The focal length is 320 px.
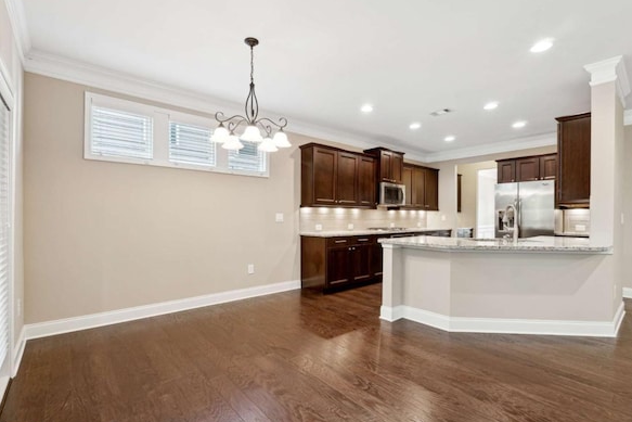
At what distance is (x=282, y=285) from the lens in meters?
4.94

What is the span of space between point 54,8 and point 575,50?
4288mm

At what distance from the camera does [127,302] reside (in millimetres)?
3595

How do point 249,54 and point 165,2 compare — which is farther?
point 249,54

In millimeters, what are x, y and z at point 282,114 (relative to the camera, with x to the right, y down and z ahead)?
(-496, -1427, 4827)

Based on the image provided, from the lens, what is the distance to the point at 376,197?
613cm

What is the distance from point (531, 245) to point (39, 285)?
4739 millimetres

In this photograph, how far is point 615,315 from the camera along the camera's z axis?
3.23 m

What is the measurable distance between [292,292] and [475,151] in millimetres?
4915

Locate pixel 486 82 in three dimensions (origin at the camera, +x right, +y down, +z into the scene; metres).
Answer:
(1.92, -1.44, 3.65)

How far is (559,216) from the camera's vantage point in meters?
5.84

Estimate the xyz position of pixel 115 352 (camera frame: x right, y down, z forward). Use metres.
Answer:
(-1.72, 1.21, 2.77)

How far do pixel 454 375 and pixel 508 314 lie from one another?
1309mm

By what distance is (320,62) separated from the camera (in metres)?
3.21

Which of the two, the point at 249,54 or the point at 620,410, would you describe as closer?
the point at 620,410

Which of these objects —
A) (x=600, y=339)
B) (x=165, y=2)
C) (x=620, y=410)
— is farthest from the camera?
(x=600, y=339)

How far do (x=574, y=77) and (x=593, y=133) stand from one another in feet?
2.28

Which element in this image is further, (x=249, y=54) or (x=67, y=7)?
(x=249, y=54)

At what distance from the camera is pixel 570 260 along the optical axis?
3.12m

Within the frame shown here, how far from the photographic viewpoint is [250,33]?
2713 mm

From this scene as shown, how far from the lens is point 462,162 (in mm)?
7199

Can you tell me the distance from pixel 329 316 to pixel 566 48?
3480 millimetres

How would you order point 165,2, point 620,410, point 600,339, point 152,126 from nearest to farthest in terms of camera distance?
point 620,410
point 165,2
point 600,339
point 152,126
